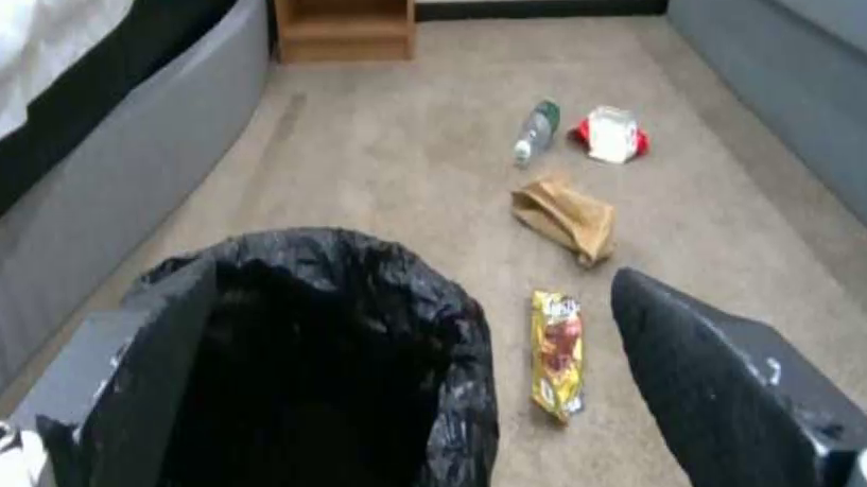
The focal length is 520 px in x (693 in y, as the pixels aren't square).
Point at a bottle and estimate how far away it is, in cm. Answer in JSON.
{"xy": [541, 126], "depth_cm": 107.5}
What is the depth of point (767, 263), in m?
0.821
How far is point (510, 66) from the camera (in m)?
1.443
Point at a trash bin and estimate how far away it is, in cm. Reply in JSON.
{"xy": [279, 455], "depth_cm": 47.1}
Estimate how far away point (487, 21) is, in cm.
174.0
